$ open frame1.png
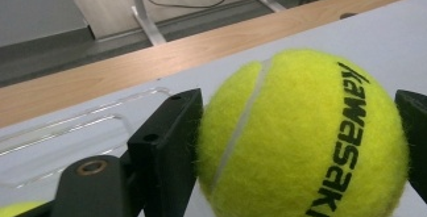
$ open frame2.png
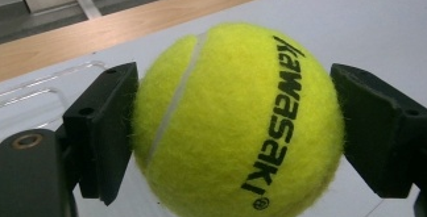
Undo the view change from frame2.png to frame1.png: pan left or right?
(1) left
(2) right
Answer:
(2) right
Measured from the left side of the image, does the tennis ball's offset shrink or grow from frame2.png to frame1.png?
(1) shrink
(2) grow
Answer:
(2) grow
